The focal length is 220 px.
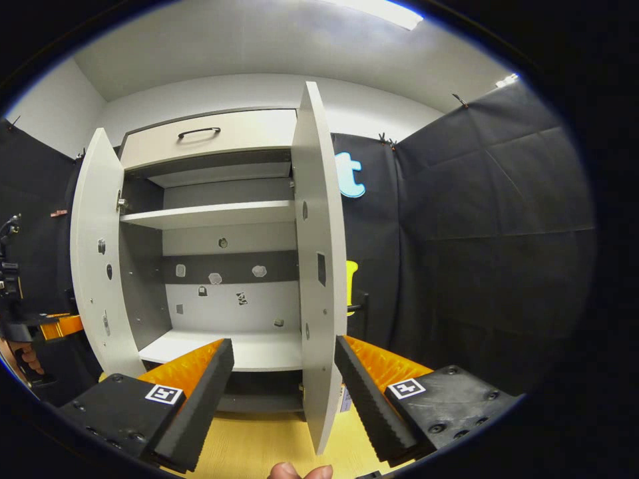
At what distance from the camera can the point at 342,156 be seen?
101.1 cm

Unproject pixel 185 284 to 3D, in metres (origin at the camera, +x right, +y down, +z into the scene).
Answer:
(-0.475, 0.185, 0.640)

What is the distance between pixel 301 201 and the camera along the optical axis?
1.284 ft

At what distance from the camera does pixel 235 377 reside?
563 mm

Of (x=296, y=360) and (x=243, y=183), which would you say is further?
(x=243, y=183)

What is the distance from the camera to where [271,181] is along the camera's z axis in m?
0.733

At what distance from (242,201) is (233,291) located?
36.3 cm

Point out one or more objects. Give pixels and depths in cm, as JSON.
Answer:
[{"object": "shoe cabinet", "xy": [217, 266], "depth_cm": 68.2}]

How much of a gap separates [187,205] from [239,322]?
52.8cm

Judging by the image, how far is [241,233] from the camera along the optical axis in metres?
0.713

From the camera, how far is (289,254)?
2.481 ft

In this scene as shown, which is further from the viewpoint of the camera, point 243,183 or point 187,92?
point 187,92

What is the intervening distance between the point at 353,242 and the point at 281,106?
2.369 feet

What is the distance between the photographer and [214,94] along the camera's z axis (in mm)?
957

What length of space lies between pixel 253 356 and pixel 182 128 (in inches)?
28.62

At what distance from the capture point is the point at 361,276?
39.50 inches

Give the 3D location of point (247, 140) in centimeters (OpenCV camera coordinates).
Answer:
(-16.1, -27.1, 43.8)

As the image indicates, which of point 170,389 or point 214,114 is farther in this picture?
point 214,114
